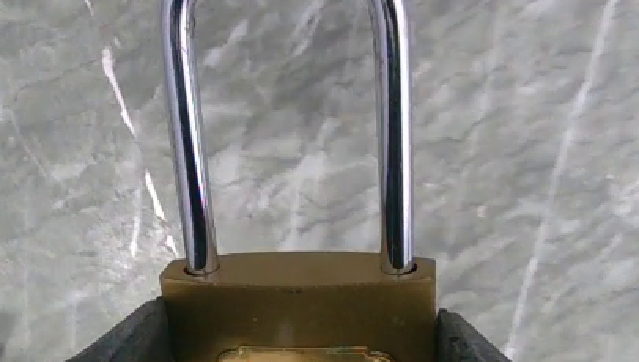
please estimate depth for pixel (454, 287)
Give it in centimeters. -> It's about 27.1 cm away.
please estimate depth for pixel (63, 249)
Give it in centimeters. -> It's about 22.7 cm away.
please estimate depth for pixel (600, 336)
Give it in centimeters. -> It's about 30.0 cm away.
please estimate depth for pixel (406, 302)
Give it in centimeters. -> It's about 13.2 cm away.
